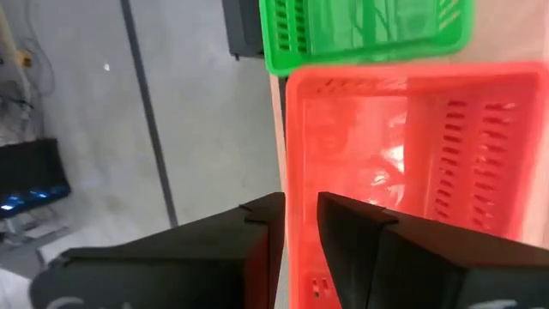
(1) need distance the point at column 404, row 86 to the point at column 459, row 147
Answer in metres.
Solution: ~0.06m
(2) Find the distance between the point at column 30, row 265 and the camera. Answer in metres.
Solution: ~2.07m
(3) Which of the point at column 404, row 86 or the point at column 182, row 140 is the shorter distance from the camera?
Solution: the point at column 404, row 86
